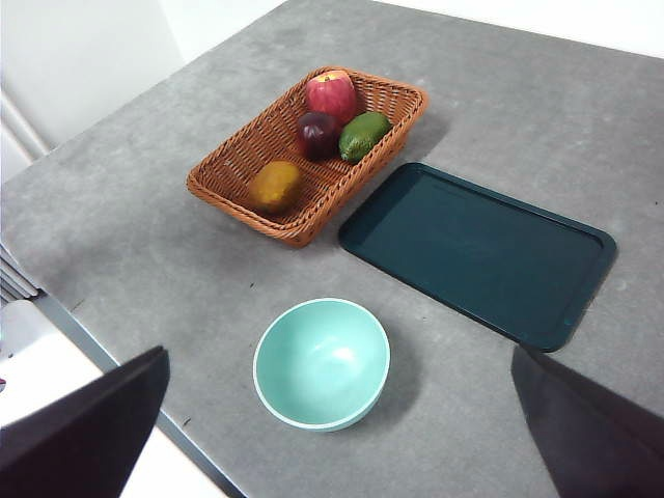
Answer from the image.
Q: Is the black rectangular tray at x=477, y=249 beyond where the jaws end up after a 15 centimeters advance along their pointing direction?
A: yes
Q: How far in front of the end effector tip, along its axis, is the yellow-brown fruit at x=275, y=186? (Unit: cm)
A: 43.5 centimeters
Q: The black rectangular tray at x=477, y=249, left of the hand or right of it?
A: right
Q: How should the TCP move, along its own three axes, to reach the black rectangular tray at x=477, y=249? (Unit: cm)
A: 15.0 centimeters right / 11.4 centimeters down / 37.0 centimeters forward
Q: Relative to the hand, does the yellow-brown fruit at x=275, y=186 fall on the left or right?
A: left
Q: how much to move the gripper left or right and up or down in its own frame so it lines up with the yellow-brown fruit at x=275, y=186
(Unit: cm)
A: 7.6 centimeters left / 6.0 centimeters down
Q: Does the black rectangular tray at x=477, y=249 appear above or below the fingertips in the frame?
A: above
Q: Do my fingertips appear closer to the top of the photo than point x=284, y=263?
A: no
